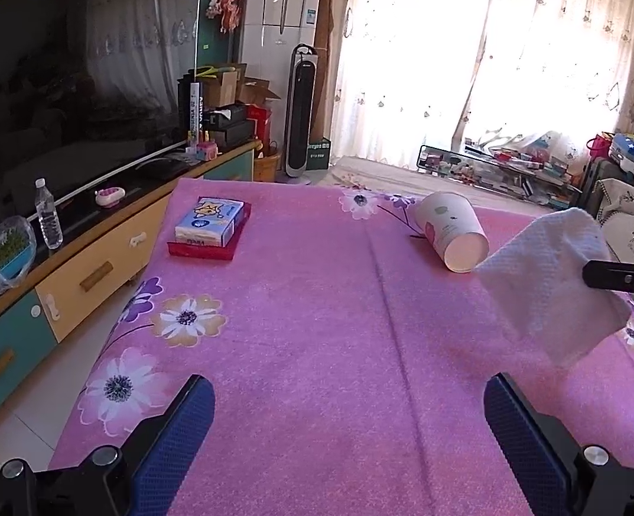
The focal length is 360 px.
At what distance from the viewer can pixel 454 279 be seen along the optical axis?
0.364 m

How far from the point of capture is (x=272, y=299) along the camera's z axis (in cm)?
31.6

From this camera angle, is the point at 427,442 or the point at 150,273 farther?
the point at 150,273

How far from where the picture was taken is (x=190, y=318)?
0.942 feet

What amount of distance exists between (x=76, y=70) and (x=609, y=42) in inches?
132.46

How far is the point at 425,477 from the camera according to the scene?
18.2cm

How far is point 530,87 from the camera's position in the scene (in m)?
2.236

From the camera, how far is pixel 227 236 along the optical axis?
0.372m

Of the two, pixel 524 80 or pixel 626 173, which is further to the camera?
pixel 524 80

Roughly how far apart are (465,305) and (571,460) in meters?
0.285

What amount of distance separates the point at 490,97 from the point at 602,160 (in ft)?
3.260

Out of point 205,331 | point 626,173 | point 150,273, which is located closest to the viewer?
point 205,331

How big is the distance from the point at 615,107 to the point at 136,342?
10.807 feet

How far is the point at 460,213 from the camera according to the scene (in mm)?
377

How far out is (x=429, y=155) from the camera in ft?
8.295

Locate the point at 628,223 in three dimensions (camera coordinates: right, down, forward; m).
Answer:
(1.735, -0.235, 1.483)

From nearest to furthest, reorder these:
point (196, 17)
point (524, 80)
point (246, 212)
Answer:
point (246, 212), point (196, 17), point (524, 80)

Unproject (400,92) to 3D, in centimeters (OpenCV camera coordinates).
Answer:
(63.3, -131.1, 259.5)

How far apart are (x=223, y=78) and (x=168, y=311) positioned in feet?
5.962

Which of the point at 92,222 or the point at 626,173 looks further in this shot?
the point at 626,173

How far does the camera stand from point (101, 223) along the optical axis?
3.688 ft

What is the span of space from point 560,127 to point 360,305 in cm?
292.8

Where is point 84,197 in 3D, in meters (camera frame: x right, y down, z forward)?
(-0.952, -0.258, 1.253)
